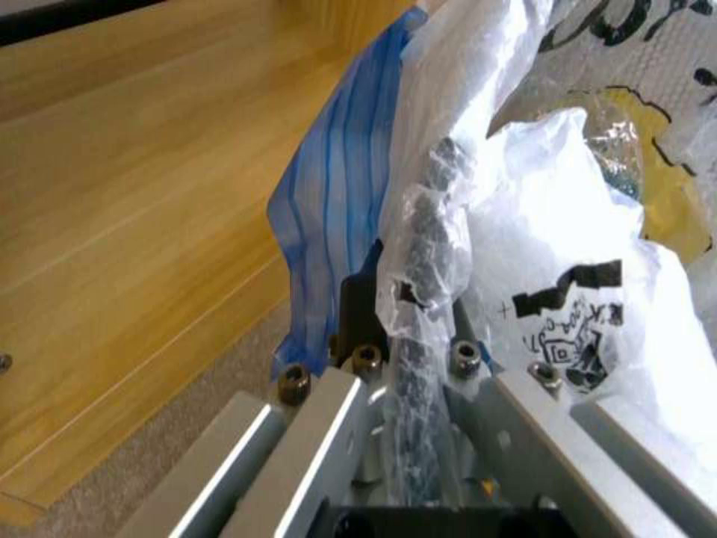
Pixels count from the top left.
| d(the spot at pixel (390, 270), the spot at pixel (117, 113)) (millimeters) | 479 |
| the spot at pixel (117, 113) or the spot at pixel (390, 270) in front | spot at pixel (390, 270) |
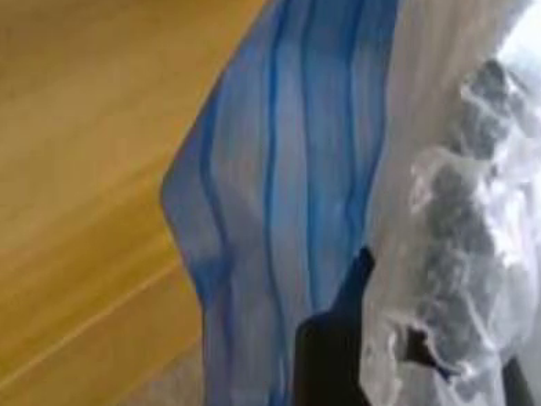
| d(the spot at pixel (47, 198), the spot at pixel (62, 315)) (millimeters) | 71 |
| the spot at pixel (376, 101) or the spot at pixel (178, 339) in front | spot at pixel (376, 101) |
